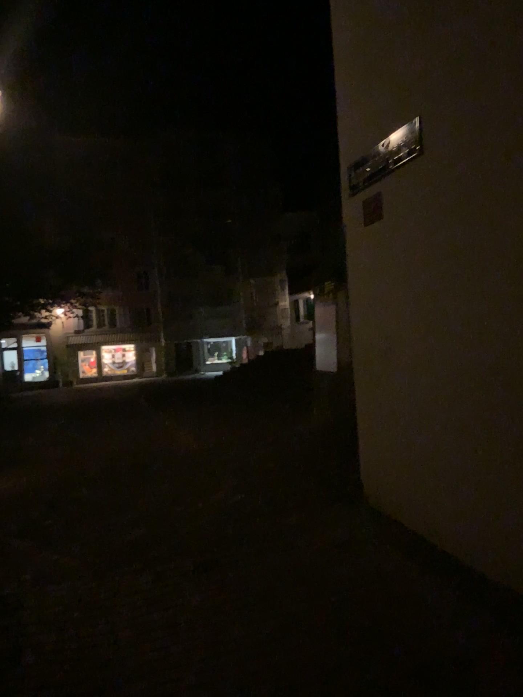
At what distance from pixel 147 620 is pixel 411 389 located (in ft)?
6.42

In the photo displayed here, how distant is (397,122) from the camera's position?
3395mm

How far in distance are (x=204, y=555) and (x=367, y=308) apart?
1.97 meters

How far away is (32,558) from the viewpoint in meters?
3.99

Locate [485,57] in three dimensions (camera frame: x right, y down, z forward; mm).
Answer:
(1023, -1293, 2658)

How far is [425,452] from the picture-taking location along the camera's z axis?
3375 mm

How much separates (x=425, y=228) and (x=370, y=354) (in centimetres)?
99

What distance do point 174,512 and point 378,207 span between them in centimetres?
291

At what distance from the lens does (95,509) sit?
4.97 m

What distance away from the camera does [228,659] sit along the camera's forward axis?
2693mm

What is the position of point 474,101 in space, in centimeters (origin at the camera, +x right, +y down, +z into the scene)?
(101, -113, 275)

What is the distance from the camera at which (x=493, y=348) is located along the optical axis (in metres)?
2.78

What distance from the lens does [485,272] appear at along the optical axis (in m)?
2.79

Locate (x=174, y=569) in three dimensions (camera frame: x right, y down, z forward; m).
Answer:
(-0.54, 1.44, 3.69)

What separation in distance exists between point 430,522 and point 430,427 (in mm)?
564

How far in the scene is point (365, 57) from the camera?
12.3 ft

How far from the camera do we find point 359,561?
11.7 feet
